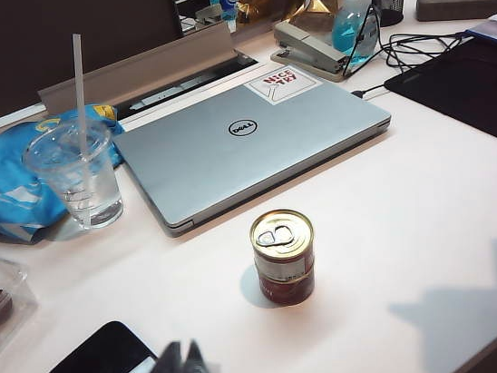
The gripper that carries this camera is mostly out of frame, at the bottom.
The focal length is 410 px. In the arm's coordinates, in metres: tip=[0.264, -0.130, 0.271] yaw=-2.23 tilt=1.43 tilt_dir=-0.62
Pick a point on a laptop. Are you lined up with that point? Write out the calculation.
Laptop: pixel (210, 155)
Spot straight below the gripper: below the picture
Gap right in the picture ~ -0.052 m
Gap up in the picture ~ 0.403 m
Picture right, in the arm's axes = (cos(yaw), sin(yaw)) = (cos(-2.23), sin(-2.23)) = (-0.612, -0.790)
Picture up, in the arm's axes = (-sin(yaw), cos(yaw)) = (0.790, -0.612)
Move = gap right * picture right + gap up * picture up = -0.052 * (-0.612, -0.790) + 0.403 * (0.790, -0.612) = (0.350, -0.206) m
New position = tip + move = (0.264, -0.130) + (0.350, -0.206) = (0.614, -0.336) m
Distance to move = sqrt(0.350**2 + (-0.206)**2) = 0.406 m
Lined up (within 0.02 m)? 0.406 >= 0.02, so no
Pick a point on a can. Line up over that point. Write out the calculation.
Can: pixel (281, 233)
Spot straight below the gripper: below the picture
Gap right in the picture ~ 0.025 m
Gap up in the picture ~ 0.209 m
Picture right, in the arm's axes = (cos(yaw), sin(yaw)) = (cos(-2.23), sin(-2.23)) = (-0.612, -0.790)
Picture up, in the arm's axes = (-sin(yaw), cos(yaw)) = (0.790, -0.612)
Move = gap right * picture right + gap up * picture up = 0.025 * (-0.612, -0.790) + 0.209 * (0.790, -0.612) = (0.150, -0.148) m
New position = tip + move = (0.264, -0.130) + (0.150, -0.148) = (0.414, -0.278) m
Distance to move = sqrt(0.150**2 + (-0.148)**2) = 0.211 m
Lined up already (within 0.02 m)? 0.211 >= 0.02, so no
